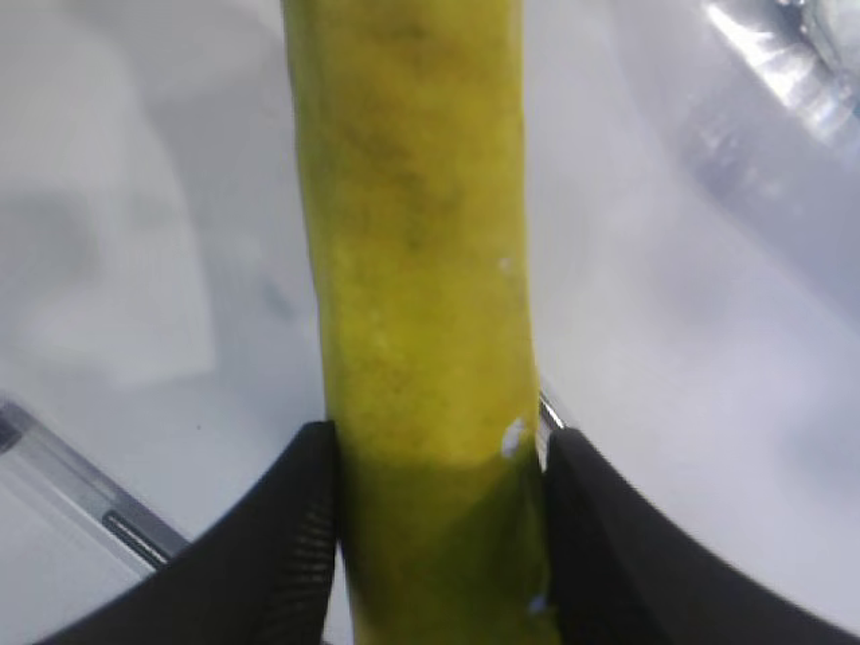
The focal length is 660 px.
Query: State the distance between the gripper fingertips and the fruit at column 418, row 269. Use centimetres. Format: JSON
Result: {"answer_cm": 4.4}
